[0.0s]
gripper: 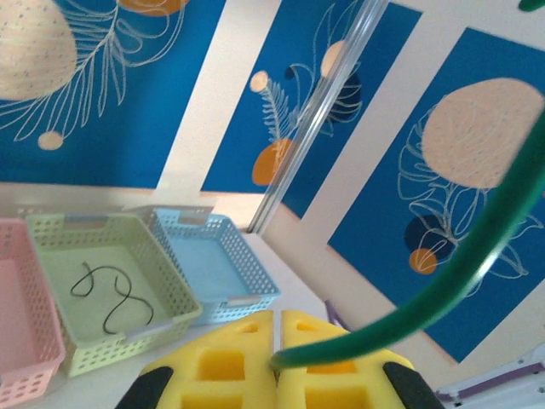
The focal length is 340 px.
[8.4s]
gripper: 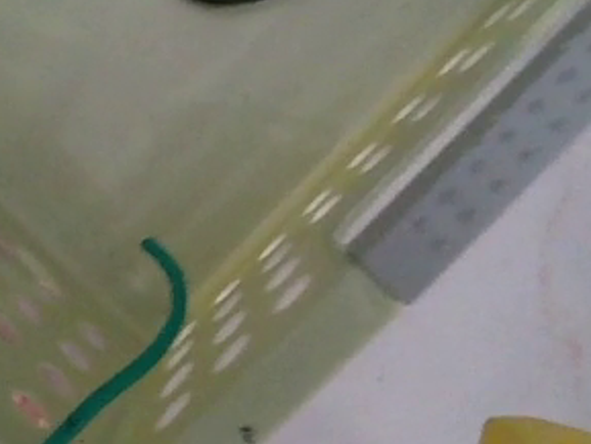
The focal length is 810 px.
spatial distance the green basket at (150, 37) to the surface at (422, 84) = 6.8 centimetres
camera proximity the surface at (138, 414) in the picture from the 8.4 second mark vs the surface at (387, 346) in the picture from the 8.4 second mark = The surface at (138, 414) in the picture from the 8.4 second mark
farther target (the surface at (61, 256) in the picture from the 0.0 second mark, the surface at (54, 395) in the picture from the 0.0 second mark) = The surface at (61, 256) in the picture from the 0.0 second mark
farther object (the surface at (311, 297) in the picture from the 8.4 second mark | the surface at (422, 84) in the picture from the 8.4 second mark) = The surface at (422, 84) in the picture from the 8.4 second mark
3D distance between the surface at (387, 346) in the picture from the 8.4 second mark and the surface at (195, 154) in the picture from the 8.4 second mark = 7.0 centimetres
